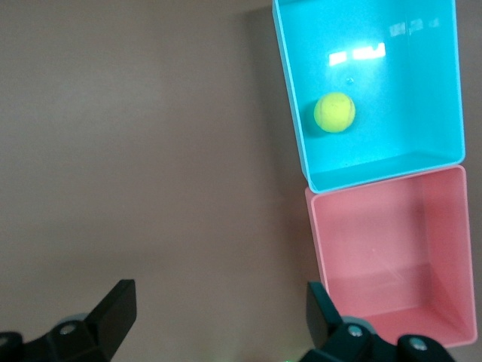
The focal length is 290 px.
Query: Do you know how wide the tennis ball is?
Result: 6 cm
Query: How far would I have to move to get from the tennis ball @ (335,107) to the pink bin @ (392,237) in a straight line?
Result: 29 cm
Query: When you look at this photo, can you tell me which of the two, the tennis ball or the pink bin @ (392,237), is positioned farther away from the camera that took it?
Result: the pink bin
